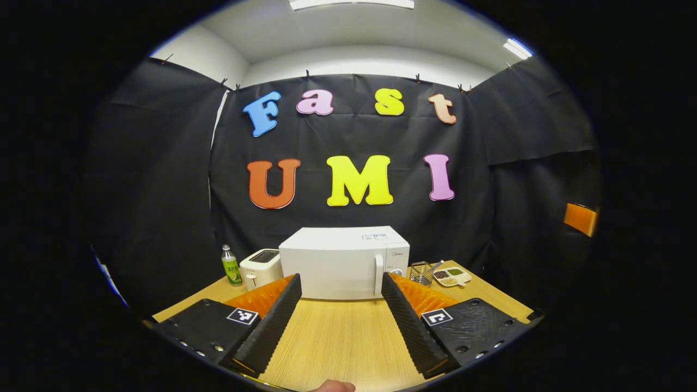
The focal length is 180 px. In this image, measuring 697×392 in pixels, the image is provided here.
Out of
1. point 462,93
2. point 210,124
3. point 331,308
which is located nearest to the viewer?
point 331,308

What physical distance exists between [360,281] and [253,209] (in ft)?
2.357

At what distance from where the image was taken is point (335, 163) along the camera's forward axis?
913 millimetres

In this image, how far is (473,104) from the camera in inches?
34.73

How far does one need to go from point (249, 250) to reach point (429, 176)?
117.0 centimetres

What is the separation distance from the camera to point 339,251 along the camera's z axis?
49.6 cm

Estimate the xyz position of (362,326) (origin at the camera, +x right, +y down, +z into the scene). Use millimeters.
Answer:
(47, 419, 371)

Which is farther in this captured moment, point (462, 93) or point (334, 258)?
point (462, 93)

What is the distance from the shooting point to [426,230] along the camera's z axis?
2.978ft

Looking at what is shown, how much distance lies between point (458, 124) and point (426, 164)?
46.6 cm

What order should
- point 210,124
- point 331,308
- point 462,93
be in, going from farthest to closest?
point 462,93
point 210,124
point 331,308

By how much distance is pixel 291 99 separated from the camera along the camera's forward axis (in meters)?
0.898

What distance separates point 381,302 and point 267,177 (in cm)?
87.2

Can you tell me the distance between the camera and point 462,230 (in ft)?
2.953

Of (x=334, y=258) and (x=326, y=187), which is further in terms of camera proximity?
(x=326, y=187)

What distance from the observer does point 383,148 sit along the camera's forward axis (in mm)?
925

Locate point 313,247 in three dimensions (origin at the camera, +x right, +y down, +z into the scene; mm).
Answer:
(-98, 170, 508)

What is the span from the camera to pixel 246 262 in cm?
51.0

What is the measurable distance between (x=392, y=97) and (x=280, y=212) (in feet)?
3.478

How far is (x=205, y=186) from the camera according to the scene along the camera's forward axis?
78.6cm

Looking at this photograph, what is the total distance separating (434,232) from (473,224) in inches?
12.00

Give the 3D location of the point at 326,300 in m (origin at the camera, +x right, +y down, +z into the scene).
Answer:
(-0.069, 0.416, 0.525)
